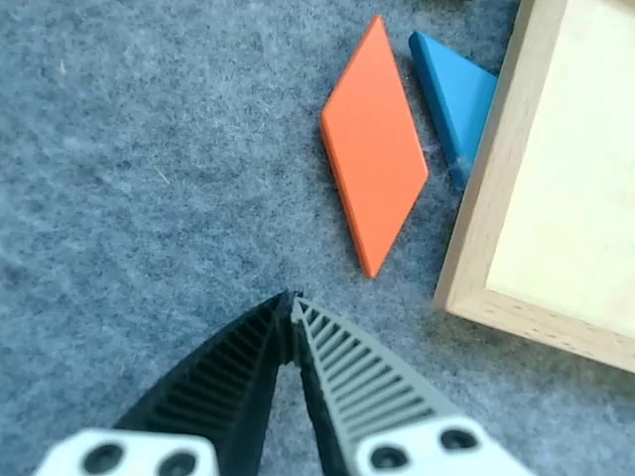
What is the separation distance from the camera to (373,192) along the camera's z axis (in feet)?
0.413

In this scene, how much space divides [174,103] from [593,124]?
0.127 meters

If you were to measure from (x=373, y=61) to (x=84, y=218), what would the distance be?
92 millimetres

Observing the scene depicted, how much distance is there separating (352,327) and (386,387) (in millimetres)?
21

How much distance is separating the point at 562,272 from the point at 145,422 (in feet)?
0.392

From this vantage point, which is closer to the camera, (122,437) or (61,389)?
(122,437)

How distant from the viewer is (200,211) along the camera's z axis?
0.423 ft

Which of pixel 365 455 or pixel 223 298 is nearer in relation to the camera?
pixel 365 455

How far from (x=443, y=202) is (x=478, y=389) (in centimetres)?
5.8

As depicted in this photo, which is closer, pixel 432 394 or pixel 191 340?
pixel 432 394

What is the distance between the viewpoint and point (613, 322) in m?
0.135

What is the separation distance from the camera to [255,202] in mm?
131

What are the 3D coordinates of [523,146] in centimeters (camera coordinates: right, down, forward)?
(5.7, -2.6, 12.4)

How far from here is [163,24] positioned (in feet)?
0.424

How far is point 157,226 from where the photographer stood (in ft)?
0.418

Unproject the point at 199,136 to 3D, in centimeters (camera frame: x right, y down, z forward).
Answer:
(-3.4, -3.0, 12.9)

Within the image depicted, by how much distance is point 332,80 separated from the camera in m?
0.134

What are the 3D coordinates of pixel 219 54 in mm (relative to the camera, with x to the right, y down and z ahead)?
(-28, -54, 131)

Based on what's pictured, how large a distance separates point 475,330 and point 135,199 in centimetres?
10.8

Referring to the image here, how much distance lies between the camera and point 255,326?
0.370ft

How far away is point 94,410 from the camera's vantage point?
125mm
